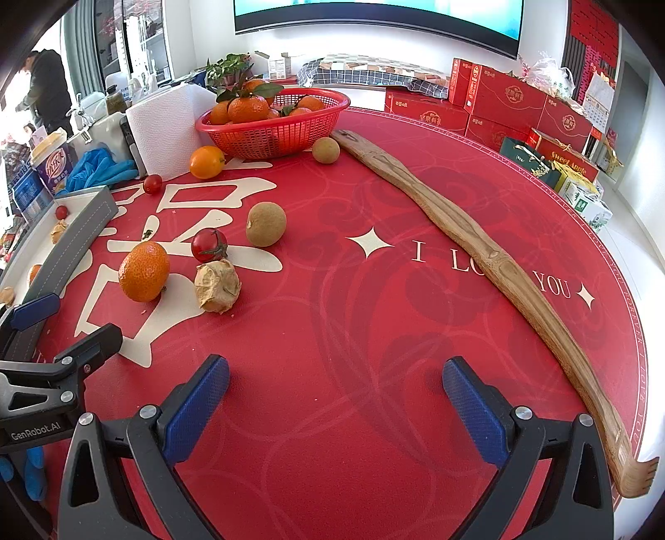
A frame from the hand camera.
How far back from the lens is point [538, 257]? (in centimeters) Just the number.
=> 16.0
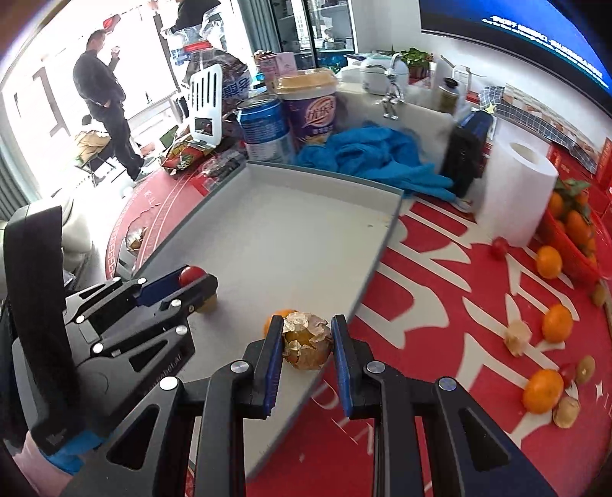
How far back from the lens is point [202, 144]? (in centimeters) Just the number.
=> 33.2
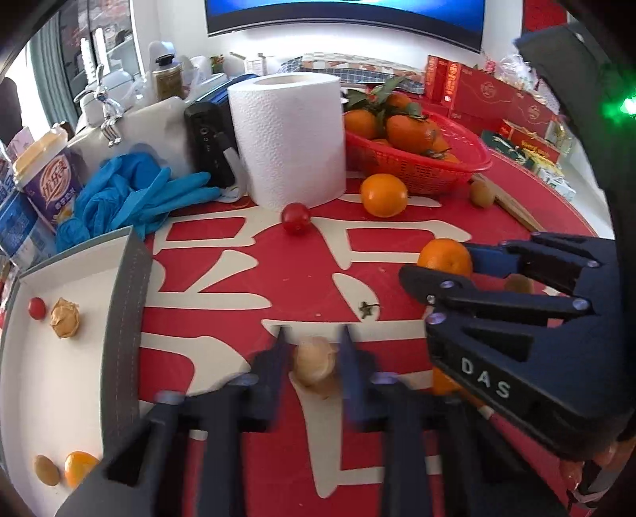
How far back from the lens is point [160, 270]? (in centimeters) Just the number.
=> 15.9
